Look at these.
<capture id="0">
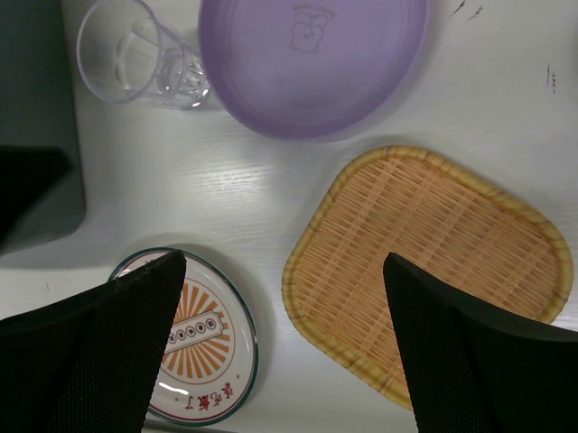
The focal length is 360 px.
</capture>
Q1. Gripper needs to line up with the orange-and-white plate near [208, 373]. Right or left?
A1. left

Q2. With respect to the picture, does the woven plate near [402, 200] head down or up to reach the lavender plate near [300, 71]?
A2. up

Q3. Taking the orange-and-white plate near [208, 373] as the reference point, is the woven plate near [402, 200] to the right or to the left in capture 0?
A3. right

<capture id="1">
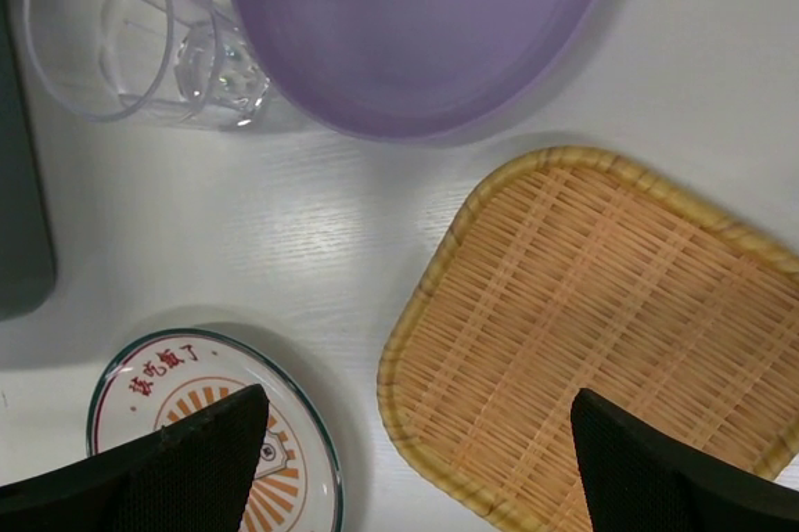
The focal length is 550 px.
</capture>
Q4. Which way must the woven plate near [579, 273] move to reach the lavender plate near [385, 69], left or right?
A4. left

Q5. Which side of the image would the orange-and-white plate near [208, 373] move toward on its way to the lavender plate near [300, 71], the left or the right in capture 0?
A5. right

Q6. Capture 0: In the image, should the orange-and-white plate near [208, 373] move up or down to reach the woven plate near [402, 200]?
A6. up

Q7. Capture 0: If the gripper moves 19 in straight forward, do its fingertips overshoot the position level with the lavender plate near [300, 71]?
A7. Yes

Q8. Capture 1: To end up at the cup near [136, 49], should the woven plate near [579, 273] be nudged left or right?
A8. left

